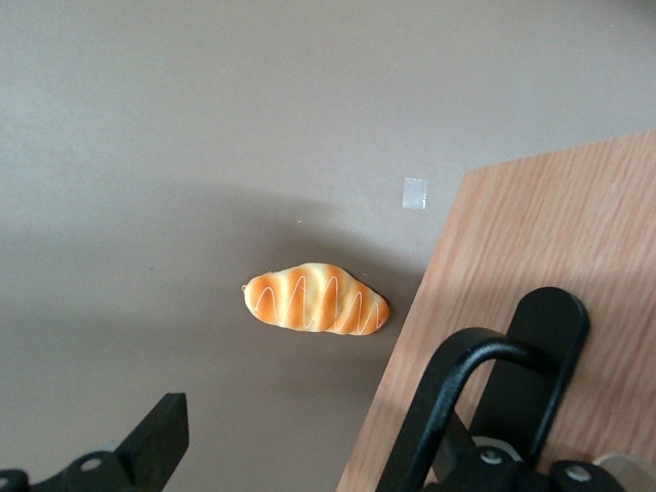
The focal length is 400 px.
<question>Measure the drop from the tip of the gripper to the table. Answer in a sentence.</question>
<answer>The tips are 0.210 m up.</answer>
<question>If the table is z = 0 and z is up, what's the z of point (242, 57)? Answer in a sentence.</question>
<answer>Its height is 0.000 m.</answer>
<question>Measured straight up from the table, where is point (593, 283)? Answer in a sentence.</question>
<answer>It's 0.258 m up.</answer>
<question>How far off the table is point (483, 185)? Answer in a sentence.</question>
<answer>It's 0.179 m up.</answer>
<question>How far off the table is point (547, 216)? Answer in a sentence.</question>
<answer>Its height is 0.227 m.</answer>
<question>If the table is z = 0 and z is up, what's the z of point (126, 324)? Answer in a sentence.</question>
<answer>It's 0.000 m up.</answer>
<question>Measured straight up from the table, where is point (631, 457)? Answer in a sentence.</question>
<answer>Its height is 0.288 m.</answer>
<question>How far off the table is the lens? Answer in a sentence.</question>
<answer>The camera is at 0.368 m.</answer>
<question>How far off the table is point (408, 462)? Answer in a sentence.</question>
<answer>Its height is 0.266 m.</answer>
